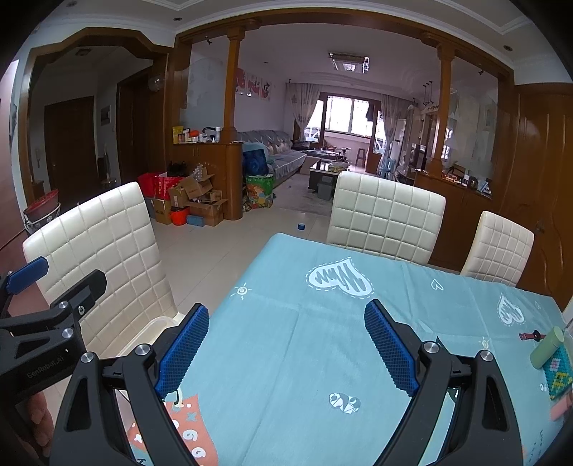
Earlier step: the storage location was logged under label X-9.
1. Distance of the point at (x=275, y=371) from camera < 67 centimetres? (Y/N)
Y
2. Quick one: how much further out is the point at (x=471, y=260) than the blue tablecloth seen at (x=304, y=344)?
Around 28.9 centimetres
3. what is distance of the point at (x=216, y=105) to the camera
Around 203.8 centimetres
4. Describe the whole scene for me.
This is the inside of a home, seen across a dining table with a light blue cover and pale padded chairs around it. Behind it, wooden pillars and an arch open onto a living room with a sofa and a bright window. Cardboard boxes and bags are piled on the floor near the left pillar, and black gripper parts with blue pads reach in from the bottom and left.
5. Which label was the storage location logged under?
Label X-9
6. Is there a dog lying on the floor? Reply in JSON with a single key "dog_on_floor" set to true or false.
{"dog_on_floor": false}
7. Estimate the camera's range to the point at (x=155, y=263).
Around 58.9 centimetres
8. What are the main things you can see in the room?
A covered table, padded chairs, wooden pillars, cardboard boxes, a sofa, curtains, a window, wooden doors and black gripper parts with blue pads.
